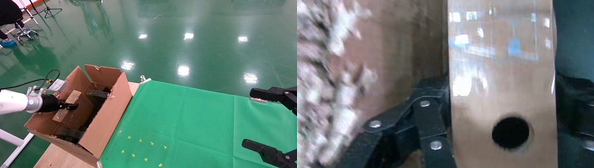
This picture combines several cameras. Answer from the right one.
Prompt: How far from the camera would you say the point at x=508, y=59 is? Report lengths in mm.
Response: 135

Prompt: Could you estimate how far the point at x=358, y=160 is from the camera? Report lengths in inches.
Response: 4

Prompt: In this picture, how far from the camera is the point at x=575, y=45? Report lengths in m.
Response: 0.26

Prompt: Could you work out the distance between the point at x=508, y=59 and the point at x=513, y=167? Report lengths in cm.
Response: 6

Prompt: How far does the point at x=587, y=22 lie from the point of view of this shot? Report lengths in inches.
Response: 10

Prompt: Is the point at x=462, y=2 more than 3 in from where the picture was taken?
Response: Yes.

